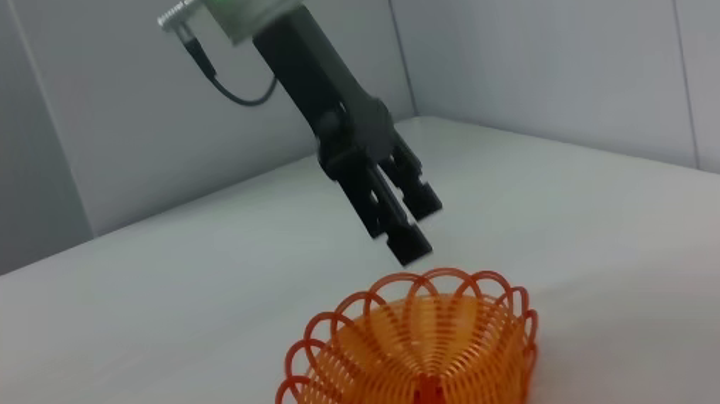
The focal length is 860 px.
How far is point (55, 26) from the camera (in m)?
0.853
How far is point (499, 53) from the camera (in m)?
0.817
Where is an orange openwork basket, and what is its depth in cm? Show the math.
Location: (408, 390)
Edges: (287, 377), (530, 377)
Size in pixels = 530 - 287 = 243 px
Actual size ≈ 12.1 cm
Distance from the camera = focal length · actual size / size in pixels = 860 · 12.1 / 243 = 42.8 cm
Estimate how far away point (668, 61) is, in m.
0.630
